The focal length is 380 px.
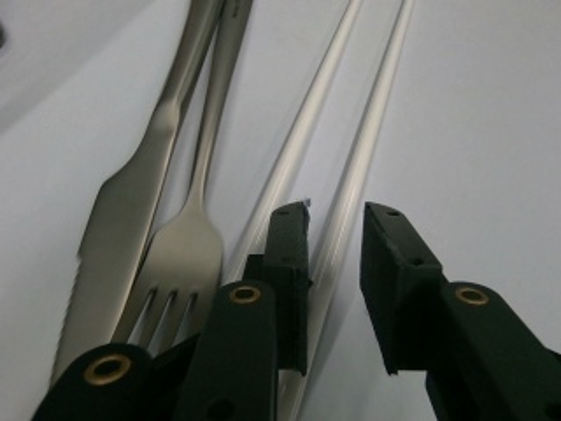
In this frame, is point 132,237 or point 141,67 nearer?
point 132,237

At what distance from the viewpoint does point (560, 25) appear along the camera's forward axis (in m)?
0.193

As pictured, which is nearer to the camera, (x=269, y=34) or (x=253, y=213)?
(x=253, y=213)

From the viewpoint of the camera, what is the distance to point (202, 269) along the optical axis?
11.6cm

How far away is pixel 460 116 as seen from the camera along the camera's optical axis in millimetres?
157

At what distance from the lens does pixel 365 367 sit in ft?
0.355

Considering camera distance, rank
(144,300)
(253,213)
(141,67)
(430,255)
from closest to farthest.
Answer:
(430,255), (144,300), (253,213), (141,67)

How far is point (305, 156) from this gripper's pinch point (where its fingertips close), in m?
0.040

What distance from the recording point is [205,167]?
0.135 meters

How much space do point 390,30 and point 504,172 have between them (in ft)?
0.284

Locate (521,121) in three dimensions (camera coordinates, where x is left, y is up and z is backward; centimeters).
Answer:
(-10.5, 3.8, -15.8)

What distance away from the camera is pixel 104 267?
0.369ft

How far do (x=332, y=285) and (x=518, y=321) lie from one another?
6.4 cm

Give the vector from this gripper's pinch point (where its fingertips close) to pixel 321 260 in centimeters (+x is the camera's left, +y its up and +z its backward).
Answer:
(0.3, -0.9, -1.0)

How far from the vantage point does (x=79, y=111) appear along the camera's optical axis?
0.473 ft

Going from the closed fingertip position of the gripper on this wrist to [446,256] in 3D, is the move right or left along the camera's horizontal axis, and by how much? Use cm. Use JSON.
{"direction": "right", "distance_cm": 4.0}

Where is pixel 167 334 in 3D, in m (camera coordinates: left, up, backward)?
(0.030, -0.033, -0.104)

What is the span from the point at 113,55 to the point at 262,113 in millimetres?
66

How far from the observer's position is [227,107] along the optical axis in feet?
0.491

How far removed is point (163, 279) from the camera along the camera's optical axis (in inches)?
4.38

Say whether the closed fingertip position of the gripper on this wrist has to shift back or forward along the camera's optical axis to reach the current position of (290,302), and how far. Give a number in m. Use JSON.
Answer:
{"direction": "back", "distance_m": 0.038}

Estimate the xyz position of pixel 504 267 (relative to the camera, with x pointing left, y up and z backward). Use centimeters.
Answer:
(-7.7, -2.0, -12.6)

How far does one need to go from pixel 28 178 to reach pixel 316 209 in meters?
0.096

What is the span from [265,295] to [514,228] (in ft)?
0.358

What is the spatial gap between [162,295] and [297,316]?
0.050 m

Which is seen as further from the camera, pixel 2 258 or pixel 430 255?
pixel 2 258

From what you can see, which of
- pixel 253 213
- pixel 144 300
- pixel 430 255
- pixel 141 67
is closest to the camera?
pixel 430 255
